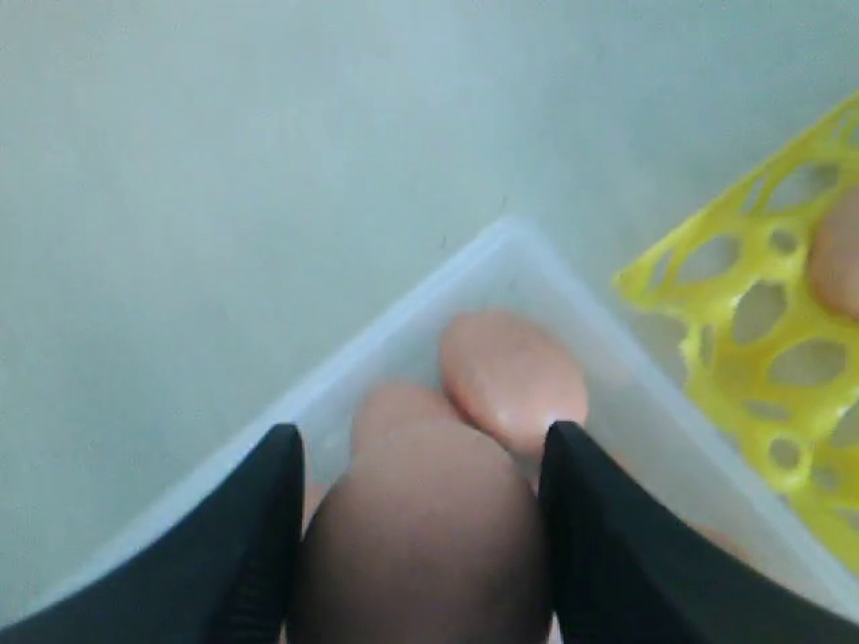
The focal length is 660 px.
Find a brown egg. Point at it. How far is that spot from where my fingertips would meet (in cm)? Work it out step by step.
Where the fingertips would meet: pixel (424, 470), depth ≈ 12.0 cm
Brown egg: pixel (424, 544), depth ≈ 9.2 cm
Forward = object depth - fingertip depth = 9.2 - 12.0 = -2.8 cm
Right of the fingertips ≈ 0.0 cm
Down from the fingertips ≈ 0.3 cm
Straight-line distance = sqrt(forward^2 + right^2 + down^2) = sqrt((-2.8)^2 + 0.0^2 + 0.3^2) = 2.8 cm
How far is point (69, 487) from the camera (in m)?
0.26
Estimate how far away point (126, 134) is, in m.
0.30
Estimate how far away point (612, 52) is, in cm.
30.3
